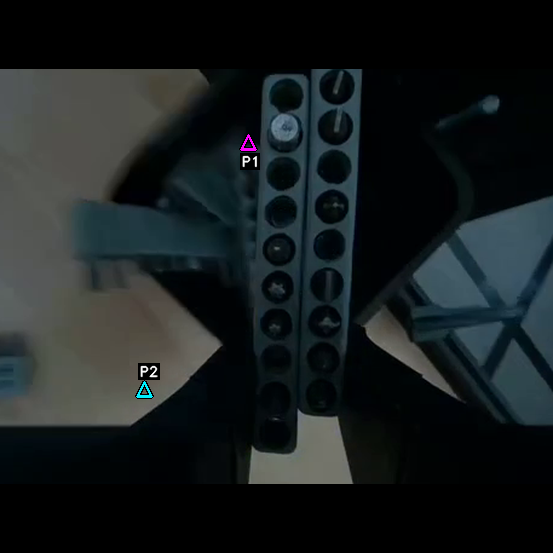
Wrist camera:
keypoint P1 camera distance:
13.7cm
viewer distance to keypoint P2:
20.0cm
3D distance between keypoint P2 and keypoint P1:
13.6cm
